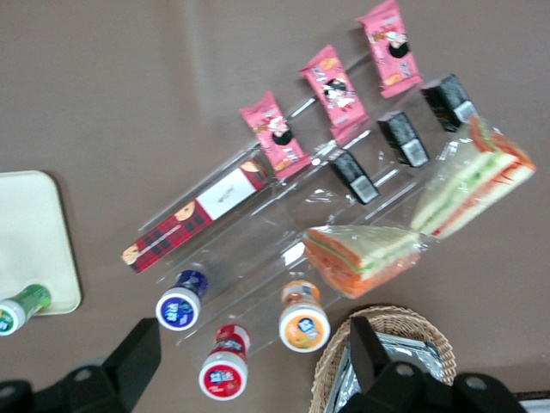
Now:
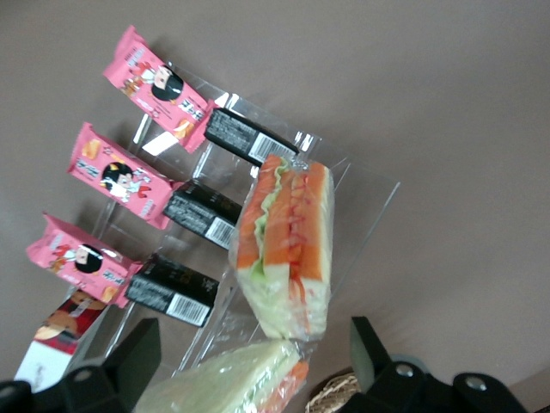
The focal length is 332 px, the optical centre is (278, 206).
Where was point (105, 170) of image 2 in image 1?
[330, 81]
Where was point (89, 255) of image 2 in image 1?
[286, 133]
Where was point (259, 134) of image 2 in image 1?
[466, 101]
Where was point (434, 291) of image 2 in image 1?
[474, 273]
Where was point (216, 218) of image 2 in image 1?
[415, 140]
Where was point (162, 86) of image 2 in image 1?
[396, 46]
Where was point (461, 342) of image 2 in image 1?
[472, 319]
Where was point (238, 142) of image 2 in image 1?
[452, 100]
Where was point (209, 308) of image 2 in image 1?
[377, 194]
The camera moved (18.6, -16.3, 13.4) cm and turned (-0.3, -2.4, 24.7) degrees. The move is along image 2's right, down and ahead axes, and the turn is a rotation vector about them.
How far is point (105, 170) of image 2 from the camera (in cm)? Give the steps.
Same point in image 1: (330, 81)
Lens distortion: small
Corrected for the turn = (330, 81) rotated by (0.3, 2.4, -24.7) degrees = (286, 65)
Shift in x = 286 - 105 = 181 px
Pixels from centre = 286 - 278 = 8 px
Depth = (focal length * move right - pixels from centre * move ahead) / shift = (332 * 18.6 - 8 * 13.4) / 181 = (6175.2 - 107.2) / 181 = 6068 / 181 = 33.5 cm
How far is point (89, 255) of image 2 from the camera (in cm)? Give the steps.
Same point in image 1: (286, 133)
Lens distortion: small
Corrected for the turn = (286, 133) rotated by (0.3, 2.4, -24.7) degrees = (268, 132)
Shift in x = 268 - 89 = 179 px
Pixels from centre = 268 - 278 = -10 px
Depth = (focal length * move right - pixels from centre * move ahead) / shift = (332 * 18.6 - (-10) * 13.4) / 179 = (6175.2 - (-134)) / 179 = 6309.2 / 179 = 35.2 cm
